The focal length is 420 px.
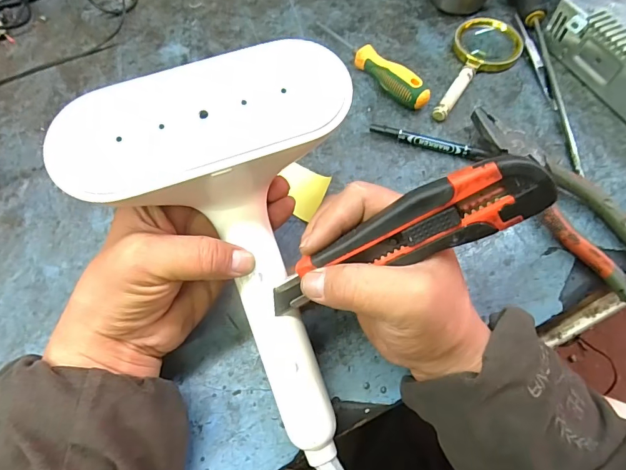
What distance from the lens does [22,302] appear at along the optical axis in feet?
1.099

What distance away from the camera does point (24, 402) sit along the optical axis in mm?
216

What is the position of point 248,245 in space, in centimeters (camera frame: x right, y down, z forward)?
(-4.1, 0.7, 26.6)

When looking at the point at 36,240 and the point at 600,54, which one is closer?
the point at 36,240

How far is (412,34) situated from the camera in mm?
456

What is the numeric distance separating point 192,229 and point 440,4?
15.19 inches

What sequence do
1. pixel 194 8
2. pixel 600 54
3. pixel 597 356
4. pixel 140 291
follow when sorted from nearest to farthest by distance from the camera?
pixel 140 291
pixel 600 54
pixel 194 8
pixel 597 356

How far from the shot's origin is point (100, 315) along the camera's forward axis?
0.780 feet

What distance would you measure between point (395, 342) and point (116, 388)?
0.155m

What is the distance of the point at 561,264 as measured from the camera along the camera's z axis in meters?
0.337

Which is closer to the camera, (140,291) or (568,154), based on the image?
(140,291)

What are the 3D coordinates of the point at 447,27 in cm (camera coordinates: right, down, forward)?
(14.8, -22.8, 45.7)

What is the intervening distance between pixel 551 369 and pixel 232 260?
0.661ft

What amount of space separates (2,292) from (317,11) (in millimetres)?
418

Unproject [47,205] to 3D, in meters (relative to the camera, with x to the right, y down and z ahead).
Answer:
(-0.237, -0.026, 0.372)

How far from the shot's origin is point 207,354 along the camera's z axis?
314 mm

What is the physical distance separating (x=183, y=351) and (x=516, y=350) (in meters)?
0.228

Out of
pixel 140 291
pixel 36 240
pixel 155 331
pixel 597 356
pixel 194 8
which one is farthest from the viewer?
pixel 597 356

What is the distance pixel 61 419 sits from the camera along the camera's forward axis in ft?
0.704

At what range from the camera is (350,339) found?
316mm

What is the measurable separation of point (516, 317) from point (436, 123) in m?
0.212

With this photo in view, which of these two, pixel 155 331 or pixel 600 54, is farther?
pixel 600 54

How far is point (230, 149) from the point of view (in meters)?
0.221
